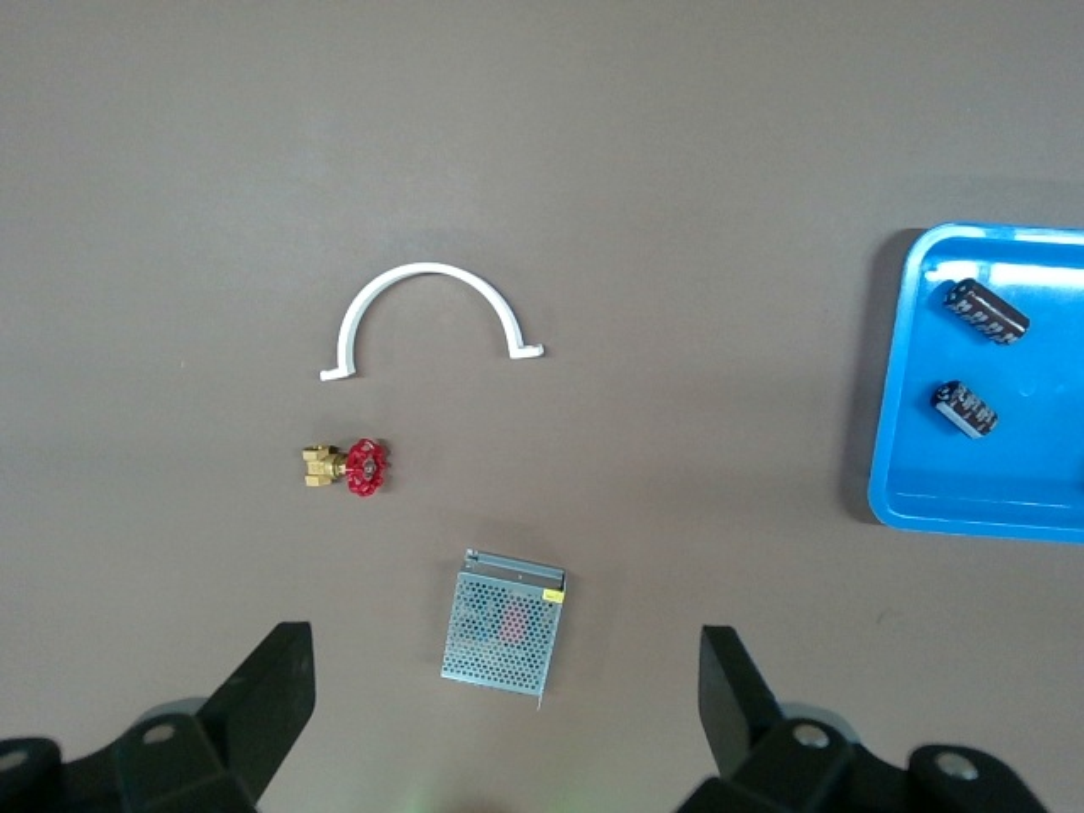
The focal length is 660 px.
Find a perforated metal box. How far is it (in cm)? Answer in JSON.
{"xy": [510, 600], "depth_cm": 60.1}
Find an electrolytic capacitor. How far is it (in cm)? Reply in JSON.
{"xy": [969, 300], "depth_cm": 54.3}
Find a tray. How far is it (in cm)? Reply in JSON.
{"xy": [1010, 483], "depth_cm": 59.0}
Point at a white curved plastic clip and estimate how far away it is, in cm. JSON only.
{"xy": [348, 334], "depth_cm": 58.1}
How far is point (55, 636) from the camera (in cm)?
66.5
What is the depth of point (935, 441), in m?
0.59
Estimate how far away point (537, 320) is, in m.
0.59
